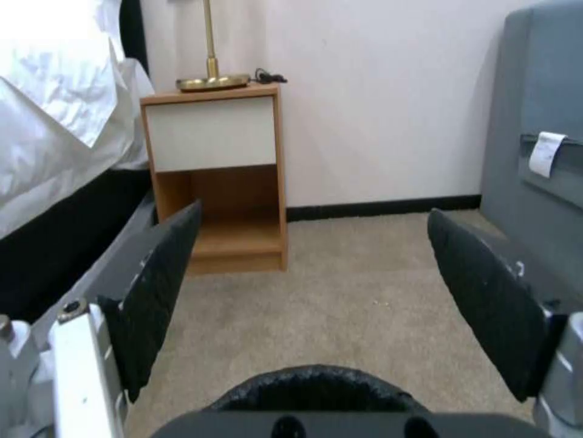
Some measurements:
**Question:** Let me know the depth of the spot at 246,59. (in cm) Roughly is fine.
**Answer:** Roughly 113 centimetres from the viewpoint.

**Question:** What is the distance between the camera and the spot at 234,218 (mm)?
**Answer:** 1165 millimetres from the camera.

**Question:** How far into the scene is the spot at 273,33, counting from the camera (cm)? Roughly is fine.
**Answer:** The camera is 111 centimetres from the spot at 273,33.

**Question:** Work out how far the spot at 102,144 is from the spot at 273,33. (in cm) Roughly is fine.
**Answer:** roughly 71 centimetres

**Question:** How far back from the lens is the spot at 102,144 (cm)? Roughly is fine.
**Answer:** Its depth is about 63 centimetres.

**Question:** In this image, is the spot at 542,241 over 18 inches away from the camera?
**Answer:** Yes

